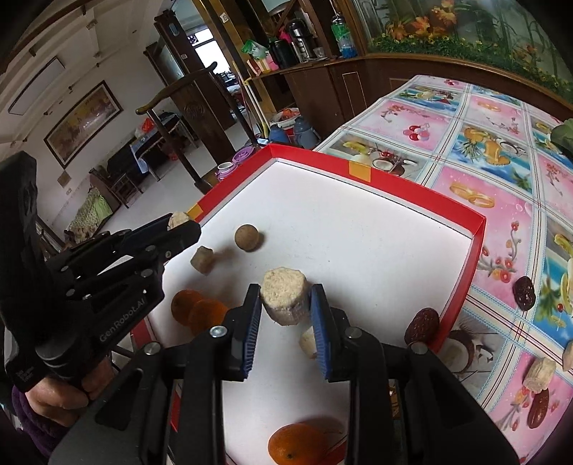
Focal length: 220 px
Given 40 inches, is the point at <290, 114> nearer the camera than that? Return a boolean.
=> False
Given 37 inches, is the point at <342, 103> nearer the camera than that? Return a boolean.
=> False
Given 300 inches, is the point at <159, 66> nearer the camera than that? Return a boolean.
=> True
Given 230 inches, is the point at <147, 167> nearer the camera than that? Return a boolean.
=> True
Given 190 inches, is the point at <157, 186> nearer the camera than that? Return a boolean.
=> True
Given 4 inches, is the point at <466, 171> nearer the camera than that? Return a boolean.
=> False
